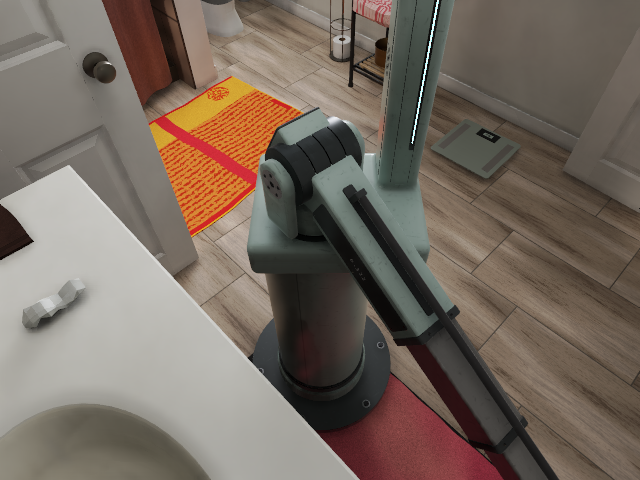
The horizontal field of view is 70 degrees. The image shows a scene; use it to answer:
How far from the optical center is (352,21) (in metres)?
2.379

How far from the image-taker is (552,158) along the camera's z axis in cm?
227.2

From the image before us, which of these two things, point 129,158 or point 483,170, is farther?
point 483,170

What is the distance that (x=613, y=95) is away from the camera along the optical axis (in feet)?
6.056

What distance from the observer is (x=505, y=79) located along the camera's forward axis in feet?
7.709

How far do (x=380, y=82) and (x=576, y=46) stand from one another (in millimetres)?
931

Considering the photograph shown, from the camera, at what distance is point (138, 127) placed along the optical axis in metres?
1.360

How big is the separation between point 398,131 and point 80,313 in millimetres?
617

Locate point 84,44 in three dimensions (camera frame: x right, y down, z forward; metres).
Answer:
(-0.578, -0.480, 1.123)

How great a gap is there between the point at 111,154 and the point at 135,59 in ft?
4.190

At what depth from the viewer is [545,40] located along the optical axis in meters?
2.096

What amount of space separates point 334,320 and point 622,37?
174.9cm

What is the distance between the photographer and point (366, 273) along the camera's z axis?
0.769m

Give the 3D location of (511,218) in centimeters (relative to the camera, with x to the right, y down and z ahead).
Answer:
(85.2, -9.6, 203.3)

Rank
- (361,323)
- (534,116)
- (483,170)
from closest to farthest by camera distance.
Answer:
(361,323) < (483,170) < (534,116)

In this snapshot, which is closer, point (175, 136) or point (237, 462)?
point (237, 462)

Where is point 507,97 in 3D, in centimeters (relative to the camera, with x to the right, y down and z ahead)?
(98.4, -74.8, 239.9)

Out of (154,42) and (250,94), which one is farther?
(250,94)

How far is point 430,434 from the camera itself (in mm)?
1459

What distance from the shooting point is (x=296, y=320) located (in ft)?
3.680

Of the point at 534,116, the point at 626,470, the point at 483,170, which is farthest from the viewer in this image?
the point at 534,116

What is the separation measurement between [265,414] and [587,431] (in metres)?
1.320

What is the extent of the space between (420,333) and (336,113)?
197.7 centimetres
